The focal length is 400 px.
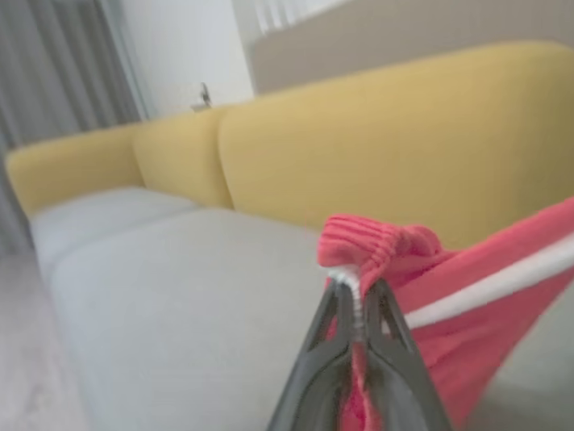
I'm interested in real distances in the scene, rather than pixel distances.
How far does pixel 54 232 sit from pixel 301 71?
110.9 centimetres

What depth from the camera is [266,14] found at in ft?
5.67

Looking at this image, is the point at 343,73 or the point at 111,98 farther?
the point at 111,98

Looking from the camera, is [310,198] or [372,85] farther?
[310,198]

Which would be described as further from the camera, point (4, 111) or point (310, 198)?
point (4, 111)

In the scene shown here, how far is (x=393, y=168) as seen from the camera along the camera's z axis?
2.478 feet

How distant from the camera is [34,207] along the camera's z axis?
2378 millimetres

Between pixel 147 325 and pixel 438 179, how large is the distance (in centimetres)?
53.5

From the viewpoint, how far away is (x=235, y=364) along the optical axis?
490 millimetres

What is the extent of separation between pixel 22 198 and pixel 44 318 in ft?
3.01

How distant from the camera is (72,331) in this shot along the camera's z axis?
78.4 centimetres

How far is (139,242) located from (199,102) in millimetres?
1318

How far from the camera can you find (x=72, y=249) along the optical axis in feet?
4.28

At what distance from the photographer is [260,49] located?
1.63 m

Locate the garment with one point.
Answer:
(486, 276)

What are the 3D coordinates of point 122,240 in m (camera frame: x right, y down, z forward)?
(-0.454, 0.076, 1.202)

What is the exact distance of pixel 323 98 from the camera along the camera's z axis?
37.22 inches

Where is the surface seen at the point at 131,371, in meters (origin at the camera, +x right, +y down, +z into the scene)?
(-0.208, 0.211, 0.549)
